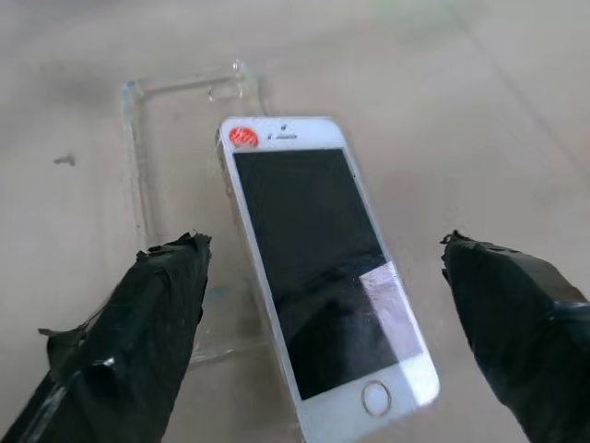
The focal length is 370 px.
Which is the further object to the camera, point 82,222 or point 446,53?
point 446,53

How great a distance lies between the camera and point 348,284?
12.2 centimetres

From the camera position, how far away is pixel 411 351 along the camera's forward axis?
11.8cm

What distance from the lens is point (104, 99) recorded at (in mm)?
166

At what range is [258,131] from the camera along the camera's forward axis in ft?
0.458

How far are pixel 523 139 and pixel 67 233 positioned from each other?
8.27 inches

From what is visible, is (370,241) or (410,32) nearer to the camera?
(370,241)

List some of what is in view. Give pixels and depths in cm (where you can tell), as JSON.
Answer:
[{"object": "white smartphone", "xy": [318, 268], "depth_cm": 12.1}, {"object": "clear plastic phone case", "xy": [180, 197]}]

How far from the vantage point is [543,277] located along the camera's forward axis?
0.067m

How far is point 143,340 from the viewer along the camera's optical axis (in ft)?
0.200

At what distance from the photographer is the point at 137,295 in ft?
0.215

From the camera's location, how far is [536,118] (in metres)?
0.183

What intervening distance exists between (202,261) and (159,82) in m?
0.118

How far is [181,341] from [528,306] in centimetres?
6.8

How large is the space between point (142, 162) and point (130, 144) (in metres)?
0.011

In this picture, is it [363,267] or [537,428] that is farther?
[363,267]

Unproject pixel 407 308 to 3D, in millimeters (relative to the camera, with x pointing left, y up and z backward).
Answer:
(-40, -30, -125)

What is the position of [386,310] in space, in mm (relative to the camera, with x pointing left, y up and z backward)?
(-32, -30, -122)
